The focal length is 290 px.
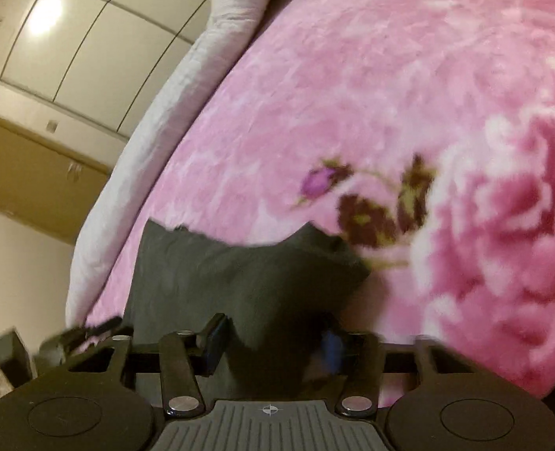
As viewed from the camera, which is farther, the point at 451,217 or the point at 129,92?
the point at 129,92

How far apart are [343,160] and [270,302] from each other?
13.8 cm

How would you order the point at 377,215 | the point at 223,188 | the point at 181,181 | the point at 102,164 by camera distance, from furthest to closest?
the point at 102,164
the point at 181,181
the point at 223,188
the point at 377,215

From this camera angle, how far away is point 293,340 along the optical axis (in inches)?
4.95

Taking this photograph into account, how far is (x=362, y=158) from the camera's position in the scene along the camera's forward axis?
8.10 inches

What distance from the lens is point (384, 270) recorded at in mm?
153

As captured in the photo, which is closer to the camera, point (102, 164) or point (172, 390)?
point (172, 390)

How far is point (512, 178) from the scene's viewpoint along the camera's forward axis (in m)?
0.11

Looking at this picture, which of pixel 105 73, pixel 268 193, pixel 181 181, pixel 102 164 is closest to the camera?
pixel 268 193

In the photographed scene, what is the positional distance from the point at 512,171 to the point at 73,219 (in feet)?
9.48

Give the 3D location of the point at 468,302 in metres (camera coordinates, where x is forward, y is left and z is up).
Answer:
(0.108, -0.086, -0.033)

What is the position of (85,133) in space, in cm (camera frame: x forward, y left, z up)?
(189.5, 151.7, 76.2)

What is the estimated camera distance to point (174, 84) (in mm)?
754

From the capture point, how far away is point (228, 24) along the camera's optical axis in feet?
2.16

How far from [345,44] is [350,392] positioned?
375 millimetres

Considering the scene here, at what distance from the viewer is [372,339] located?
0.292 feet

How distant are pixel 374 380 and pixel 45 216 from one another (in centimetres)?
294.7

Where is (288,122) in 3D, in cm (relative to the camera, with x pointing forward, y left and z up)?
(33.1, -1.3, 12.1)

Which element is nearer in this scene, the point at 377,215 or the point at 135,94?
the point at 377,215

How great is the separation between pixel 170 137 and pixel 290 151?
58.8cm

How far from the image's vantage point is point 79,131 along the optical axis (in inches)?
73.38

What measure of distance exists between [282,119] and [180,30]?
2.04m

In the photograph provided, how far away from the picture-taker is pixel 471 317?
0.10 metres
